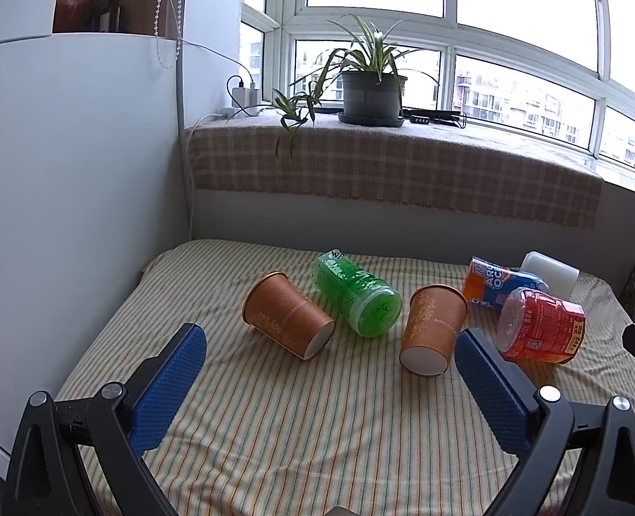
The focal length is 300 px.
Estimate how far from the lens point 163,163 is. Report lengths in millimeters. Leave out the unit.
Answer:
516
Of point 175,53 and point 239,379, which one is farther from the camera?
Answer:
point 175,53
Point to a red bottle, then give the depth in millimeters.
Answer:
542,325, 250 millimetres
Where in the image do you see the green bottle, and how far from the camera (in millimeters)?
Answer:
358,296, 322 millimetres
